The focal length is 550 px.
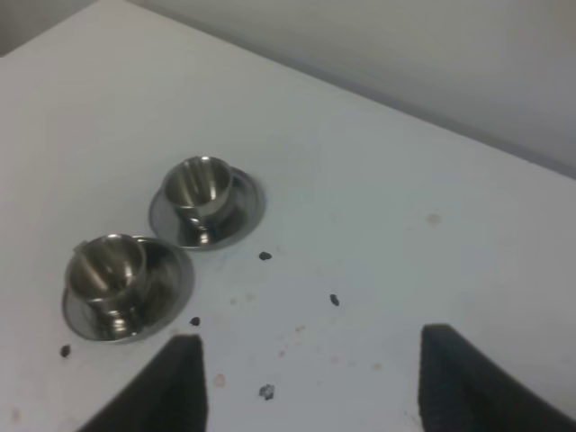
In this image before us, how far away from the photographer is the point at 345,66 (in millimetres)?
584

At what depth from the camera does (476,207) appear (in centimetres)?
44.1

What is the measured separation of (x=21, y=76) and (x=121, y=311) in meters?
0.383

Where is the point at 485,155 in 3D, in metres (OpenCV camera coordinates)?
(0.169, -0.054, 0.477)

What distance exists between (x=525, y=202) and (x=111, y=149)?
0.376 m

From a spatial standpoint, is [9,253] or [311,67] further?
[311,67]

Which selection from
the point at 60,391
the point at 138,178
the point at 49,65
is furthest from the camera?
the point at 49,65

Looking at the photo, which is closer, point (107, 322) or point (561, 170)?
point (107, 322)

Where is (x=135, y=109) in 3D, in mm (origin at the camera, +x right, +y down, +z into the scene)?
(-160, -112, 571)

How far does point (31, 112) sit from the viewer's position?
59.0cm

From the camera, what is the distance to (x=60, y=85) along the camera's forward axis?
0.617 metres

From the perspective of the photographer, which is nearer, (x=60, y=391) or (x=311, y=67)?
(x=60, y=391)

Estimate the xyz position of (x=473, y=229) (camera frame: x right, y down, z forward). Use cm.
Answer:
(14.2, 0.9, 42.8)

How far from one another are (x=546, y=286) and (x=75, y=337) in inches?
13.41

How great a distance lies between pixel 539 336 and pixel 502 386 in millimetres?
307

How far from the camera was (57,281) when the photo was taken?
44.1cm

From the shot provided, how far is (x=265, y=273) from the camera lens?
1.392ft

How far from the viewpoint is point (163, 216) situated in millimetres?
459

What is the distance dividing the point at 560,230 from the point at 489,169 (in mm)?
79

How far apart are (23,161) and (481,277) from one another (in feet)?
1.420

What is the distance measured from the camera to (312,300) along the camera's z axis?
15.91 inches

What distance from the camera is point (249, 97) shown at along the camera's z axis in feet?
1.846

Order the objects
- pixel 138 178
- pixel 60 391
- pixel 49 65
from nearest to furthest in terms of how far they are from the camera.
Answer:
pixel 60 391, pixel 138 178, pixel 49 65
